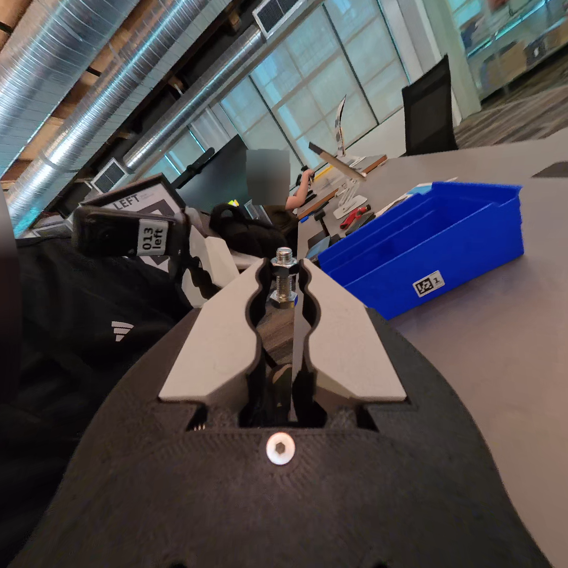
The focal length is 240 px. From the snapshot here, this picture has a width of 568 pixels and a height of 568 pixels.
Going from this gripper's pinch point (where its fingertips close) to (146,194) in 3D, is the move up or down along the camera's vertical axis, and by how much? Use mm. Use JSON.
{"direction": "up", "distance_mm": 249}

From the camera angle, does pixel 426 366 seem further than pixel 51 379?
No

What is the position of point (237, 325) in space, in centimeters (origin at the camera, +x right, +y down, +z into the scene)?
(-1.7, 1.5, 8.6)

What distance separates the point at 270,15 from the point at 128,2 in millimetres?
2191

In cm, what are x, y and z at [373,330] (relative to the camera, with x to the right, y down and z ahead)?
(3.2, 1.6, 8.4)

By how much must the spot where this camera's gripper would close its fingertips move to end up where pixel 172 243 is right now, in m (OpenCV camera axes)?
(-0.123, -0.029, 0.109)

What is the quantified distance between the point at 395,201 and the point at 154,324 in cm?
90.3

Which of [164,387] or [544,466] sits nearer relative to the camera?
[164,387]

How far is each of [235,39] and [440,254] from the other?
510.4cm

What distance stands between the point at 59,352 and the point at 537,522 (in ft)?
1.388

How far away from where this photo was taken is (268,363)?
905 mm

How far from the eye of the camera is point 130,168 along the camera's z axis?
4266mm

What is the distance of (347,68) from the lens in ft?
13.531

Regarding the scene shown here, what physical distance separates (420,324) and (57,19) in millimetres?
3170

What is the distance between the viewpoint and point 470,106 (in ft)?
13.181

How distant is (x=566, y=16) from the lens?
317.5cm

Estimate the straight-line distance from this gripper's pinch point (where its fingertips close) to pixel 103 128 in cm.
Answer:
406.0

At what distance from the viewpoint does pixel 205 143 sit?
4.407m

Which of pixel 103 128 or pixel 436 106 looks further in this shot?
pixel 103 128

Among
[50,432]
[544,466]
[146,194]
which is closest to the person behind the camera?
[544,466]

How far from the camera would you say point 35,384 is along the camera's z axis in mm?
225

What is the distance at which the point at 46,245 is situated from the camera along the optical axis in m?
0.320

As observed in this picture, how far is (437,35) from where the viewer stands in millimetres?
3660

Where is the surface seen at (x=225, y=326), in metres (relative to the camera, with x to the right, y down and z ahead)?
(-0.021, 0.015, 0.085)

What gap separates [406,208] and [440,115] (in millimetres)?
1193

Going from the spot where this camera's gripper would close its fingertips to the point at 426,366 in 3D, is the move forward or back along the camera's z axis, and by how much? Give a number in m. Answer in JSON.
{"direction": "back", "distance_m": 0.081}

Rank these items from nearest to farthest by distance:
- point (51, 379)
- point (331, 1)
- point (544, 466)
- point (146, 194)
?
1. point (544, 466)
2. point (51, 379)
3. point (146, 194)
4. point (331, 1)
